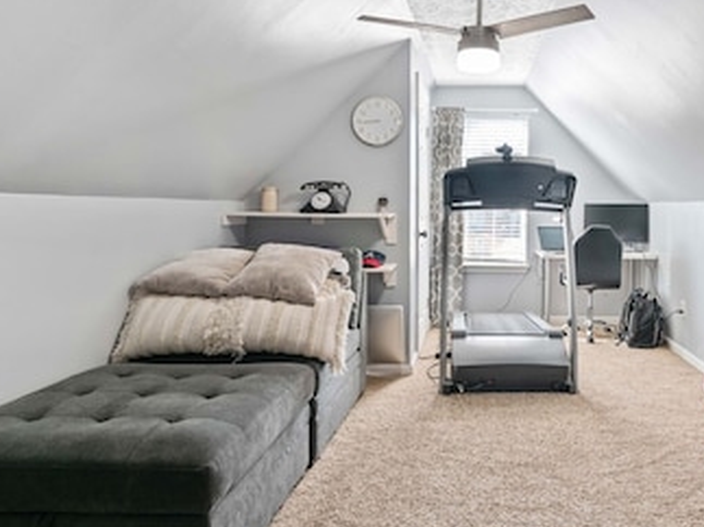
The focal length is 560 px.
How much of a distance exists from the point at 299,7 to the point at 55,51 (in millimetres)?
1243

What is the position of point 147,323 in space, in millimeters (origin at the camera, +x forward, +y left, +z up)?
(2988, 902, -257)

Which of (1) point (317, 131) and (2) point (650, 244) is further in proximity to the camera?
(2) point (650, 244)

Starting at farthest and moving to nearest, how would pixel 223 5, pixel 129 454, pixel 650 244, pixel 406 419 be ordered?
pixel 650 244, pixel 406 419, pixel 223 5, pixel 129 454

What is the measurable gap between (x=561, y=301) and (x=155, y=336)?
440 centimetres

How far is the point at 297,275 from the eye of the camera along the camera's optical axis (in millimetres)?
3070

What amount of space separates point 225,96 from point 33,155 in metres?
1.01

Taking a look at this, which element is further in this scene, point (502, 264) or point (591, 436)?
point (502, 264)

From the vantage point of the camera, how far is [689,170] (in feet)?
12.2

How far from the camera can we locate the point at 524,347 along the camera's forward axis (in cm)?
400

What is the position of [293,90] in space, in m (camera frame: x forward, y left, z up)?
(3.64, 0.33, 1.11)

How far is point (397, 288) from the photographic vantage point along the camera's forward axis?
4468mm

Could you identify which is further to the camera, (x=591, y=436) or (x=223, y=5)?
(x=591, y=436)

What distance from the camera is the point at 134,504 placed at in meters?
1.81

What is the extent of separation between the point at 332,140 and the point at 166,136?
1632 millimetres

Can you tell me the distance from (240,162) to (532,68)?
3010mm

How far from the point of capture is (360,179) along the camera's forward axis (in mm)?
4426

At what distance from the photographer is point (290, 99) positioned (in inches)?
146

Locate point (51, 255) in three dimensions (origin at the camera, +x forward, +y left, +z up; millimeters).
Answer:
(2698, 1180, 57)

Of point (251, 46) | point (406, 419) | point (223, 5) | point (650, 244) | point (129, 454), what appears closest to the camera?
point (129, 454)

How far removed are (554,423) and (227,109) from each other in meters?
2.55

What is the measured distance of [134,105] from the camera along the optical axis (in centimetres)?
257

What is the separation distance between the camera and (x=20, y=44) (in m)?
1.85
